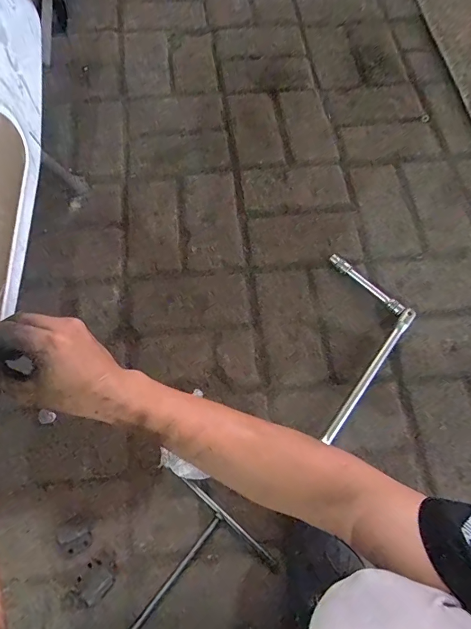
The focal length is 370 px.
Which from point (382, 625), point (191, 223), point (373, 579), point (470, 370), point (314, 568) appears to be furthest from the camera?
point (191, 223)

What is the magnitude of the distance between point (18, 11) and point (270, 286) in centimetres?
47.3

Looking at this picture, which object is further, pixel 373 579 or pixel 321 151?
pixel 321 151

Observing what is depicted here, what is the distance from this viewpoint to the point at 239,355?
0.609m

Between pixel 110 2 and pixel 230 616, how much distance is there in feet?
4.202

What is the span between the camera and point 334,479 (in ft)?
1.006

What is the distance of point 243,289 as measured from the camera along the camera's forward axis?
64.8 centimetres

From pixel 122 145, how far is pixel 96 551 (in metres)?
0.720

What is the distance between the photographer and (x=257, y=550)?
19.84 inches

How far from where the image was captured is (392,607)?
0.190 meters

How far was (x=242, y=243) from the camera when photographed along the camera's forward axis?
67.3 cm

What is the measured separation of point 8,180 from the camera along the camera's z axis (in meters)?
0.350

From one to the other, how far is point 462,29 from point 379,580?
4.164 ft

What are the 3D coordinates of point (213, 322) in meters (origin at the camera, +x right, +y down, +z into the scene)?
(-0.037, 0.013, 0.629)

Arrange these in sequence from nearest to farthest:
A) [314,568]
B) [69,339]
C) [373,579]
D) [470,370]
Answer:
[373,579] → [69,339] → [314,568] → [470,370]

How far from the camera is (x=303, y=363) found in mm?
603

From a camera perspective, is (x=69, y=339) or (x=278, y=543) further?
(x=278, y=543)

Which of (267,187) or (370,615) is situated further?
(267,187)

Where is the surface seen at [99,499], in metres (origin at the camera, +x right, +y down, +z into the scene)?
(-0.192, 0.260, 0.524)

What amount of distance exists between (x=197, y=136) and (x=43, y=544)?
2.445ft

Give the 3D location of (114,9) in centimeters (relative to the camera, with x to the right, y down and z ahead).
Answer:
(-29.7, -75.1, 91.6)

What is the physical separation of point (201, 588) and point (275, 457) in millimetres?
311

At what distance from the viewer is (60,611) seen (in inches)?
18.80
